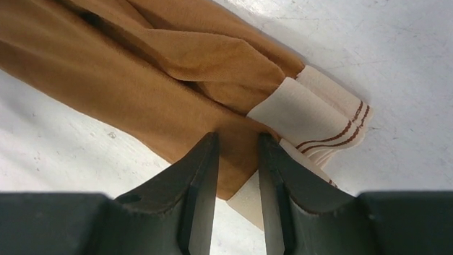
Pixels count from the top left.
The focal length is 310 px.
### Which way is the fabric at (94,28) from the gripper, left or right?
left

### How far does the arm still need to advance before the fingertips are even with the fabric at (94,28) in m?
around 0.038 meters

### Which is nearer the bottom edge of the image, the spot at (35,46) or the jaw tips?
the jaw tips

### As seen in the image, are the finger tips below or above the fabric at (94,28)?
below

